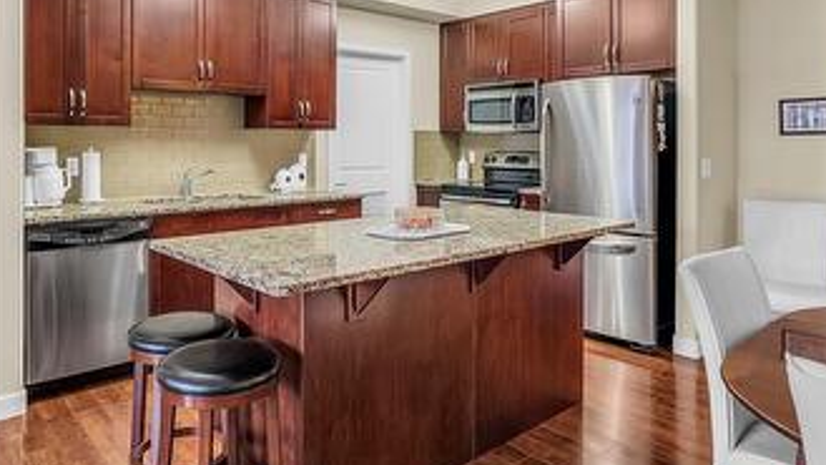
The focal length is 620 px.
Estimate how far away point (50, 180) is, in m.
3.430
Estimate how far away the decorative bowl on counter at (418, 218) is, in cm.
252.4
